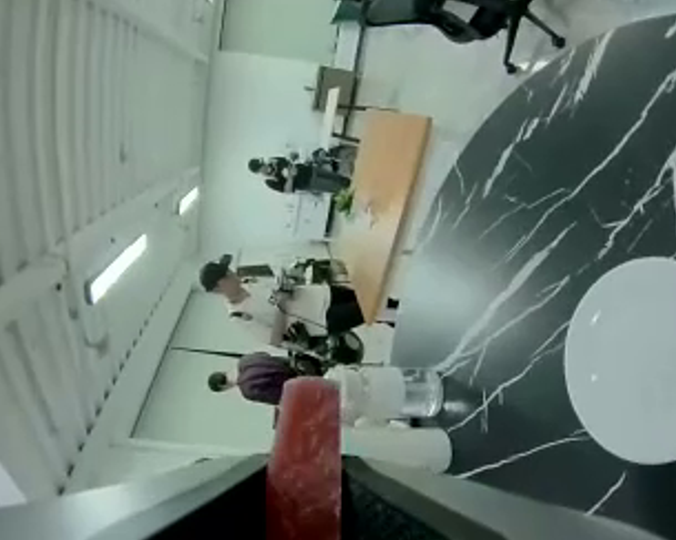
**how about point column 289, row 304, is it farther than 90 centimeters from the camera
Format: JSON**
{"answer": true}

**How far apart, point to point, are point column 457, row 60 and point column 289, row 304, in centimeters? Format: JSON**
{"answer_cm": 239.8}

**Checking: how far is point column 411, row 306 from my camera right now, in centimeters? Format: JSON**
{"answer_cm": 66.8}

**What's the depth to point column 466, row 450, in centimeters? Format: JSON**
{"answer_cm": 42.4}

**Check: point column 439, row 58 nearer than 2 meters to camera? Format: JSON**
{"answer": false}

